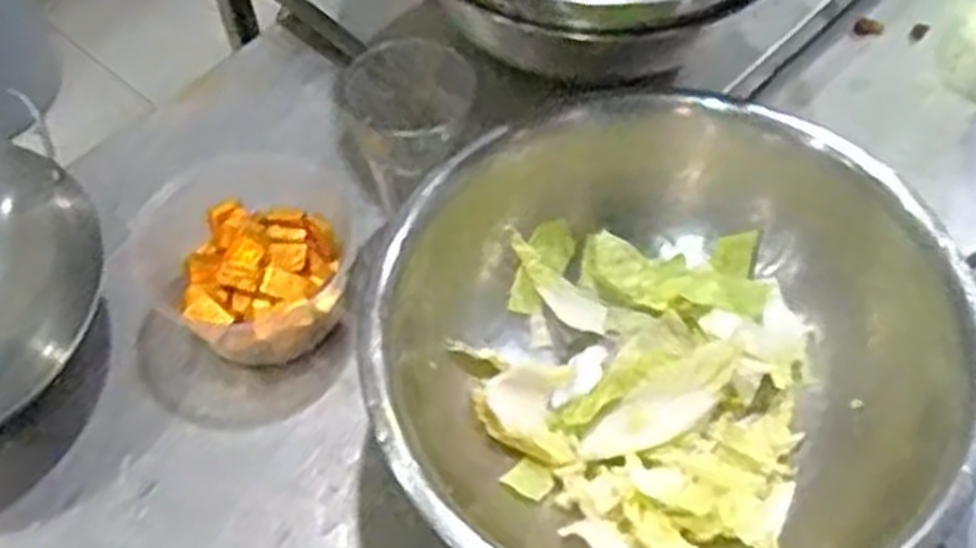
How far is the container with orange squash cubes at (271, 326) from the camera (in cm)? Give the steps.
Edges: (133, 256), (355, 256)
Physical size ≈ 16.1 cm
Size in the image = 355 − 133 = 222 px
Focal length ≈ 1040 px
Depth = focal length × physical size ÷ size in the image = 1040 × 16.1 ÷ 222 = 75.4 cm
